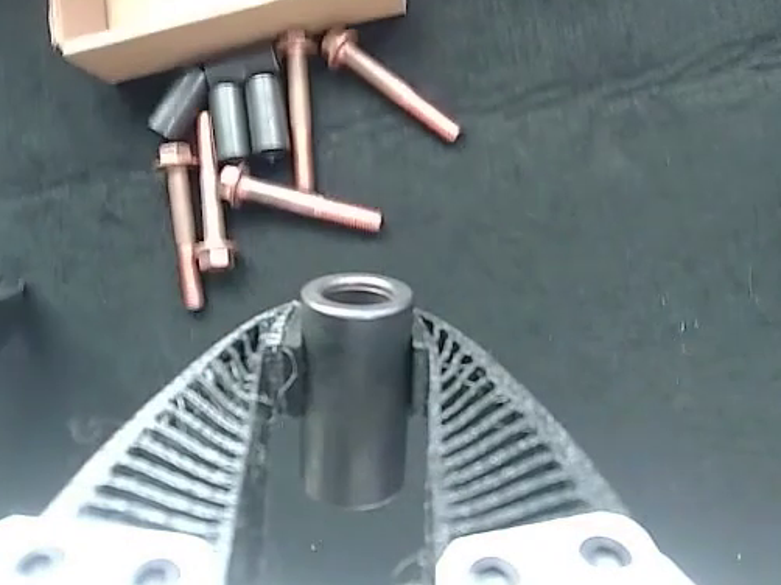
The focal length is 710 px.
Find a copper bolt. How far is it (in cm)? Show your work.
Position in the image: (339, 49)
Edges: (327, 35), (443, 139)
Size in the image = √((443 - 327)² + (139 - 35)²) = 156 px
Real size ≈ 7.3 cm
Depth = focal length · real size / size in the image = 710 · 7.3 / 156 = 33.2 cm
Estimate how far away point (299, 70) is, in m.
0.334
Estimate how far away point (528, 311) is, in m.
0.301
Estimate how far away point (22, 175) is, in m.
0.371
